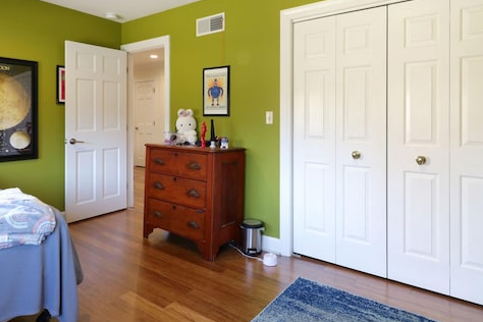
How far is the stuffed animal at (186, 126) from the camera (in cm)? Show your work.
Opposite edges: (188, 108), (189, 144)
Physical size ≈ 36.7 cm
Apparent size = √((189 - 188)² + (144 - 108)²) = 36 px
Focal length ≈ 320 px
Depth = focal length × physical size / apparent size = 320 × 36.7 / 36 = 326.2 cm
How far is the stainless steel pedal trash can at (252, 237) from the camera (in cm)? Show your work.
Opposite edges: (252, 218), (252, 256)
Physical size ≈ 32.5 cm
Apparent size = 256 - 218 = 38 px
Depth = focal length × physical size / apparent size = 320 × 32.5 / 38 = 273.7 cm
